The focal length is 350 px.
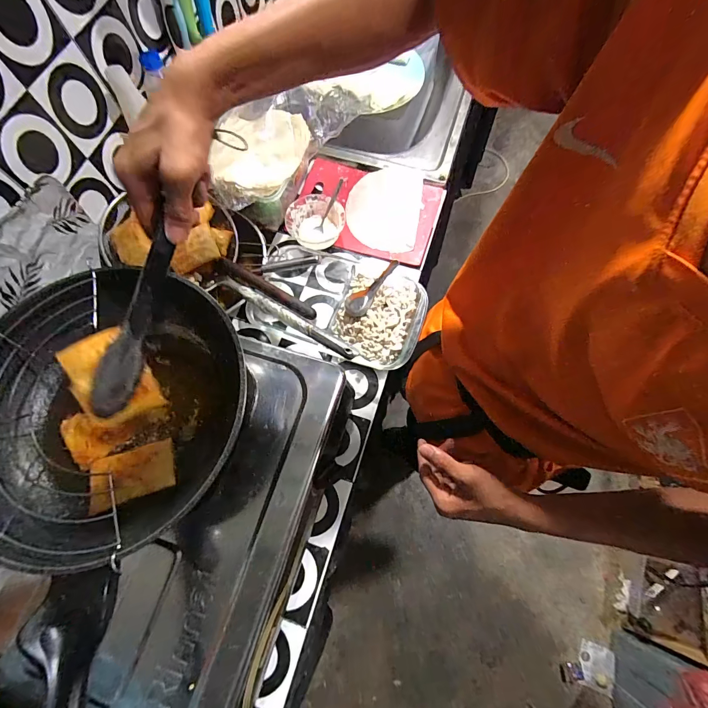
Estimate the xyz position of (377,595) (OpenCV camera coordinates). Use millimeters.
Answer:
(78, 806, 1174)

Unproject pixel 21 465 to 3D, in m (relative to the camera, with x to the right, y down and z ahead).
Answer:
(-0.370, 0.125, 0.392)

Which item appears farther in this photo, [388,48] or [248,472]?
[248,472]

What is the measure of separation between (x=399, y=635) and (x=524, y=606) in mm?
405

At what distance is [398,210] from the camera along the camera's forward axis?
27.38 inches

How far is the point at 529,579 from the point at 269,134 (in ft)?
4.646

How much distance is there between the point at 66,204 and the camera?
0.488 m

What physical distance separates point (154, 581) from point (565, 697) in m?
1.234

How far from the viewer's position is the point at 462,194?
5.258 feet

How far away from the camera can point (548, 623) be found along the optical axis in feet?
3.519

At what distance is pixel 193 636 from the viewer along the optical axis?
0.383 m

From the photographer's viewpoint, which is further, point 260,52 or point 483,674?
point 483,674

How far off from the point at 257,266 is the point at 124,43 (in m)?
0.347

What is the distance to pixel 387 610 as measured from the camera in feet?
3.804

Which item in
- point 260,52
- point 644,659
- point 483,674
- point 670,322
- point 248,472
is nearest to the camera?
point 670,322

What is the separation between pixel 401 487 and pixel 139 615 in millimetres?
939

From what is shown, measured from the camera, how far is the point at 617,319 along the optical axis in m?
0.239

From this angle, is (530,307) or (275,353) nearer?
(530,307)

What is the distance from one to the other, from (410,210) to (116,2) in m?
0.517

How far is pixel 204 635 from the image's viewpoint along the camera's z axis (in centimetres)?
38.5

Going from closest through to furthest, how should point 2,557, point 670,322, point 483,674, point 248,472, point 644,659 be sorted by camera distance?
point 670,322 < point 2,557 < point 248,472 < point 644,659 < point 483,674

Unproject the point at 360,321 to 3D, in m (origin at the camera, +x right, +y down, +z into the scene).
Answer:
(0.011, -0.055, 0.583)

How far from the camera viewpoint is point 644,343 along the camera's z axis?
221 millimetres
